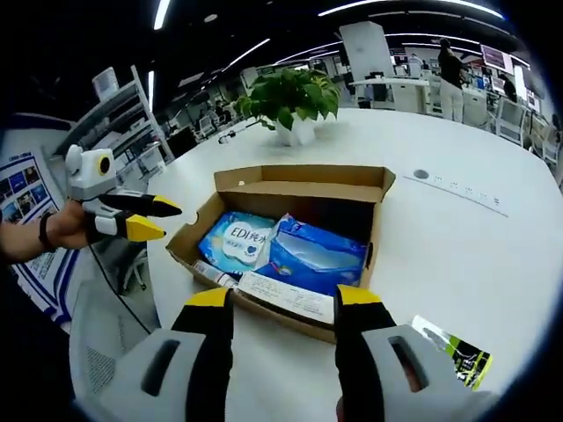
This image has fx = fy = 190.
Identify whichever of point 171,141 and point 426,214 lies farther from the camera.
Answer: point 171,141
Is the gap between the camera and point 141,134 smaller than 3 feet? Yes or no?
Answer: No
Point 344,74 from point 152,160, distance (feet)? A rough figure will do. Leave out the unit.
Answer: 18
dist point 141,134 to point 294,54 (feet)? A rough figure will do. Leave out the unit.
Answer: 17
I want to know how far point 152,160 is from the camera. Answer in feet. A rough figure will do. Leave out the unit.
Answer: 6
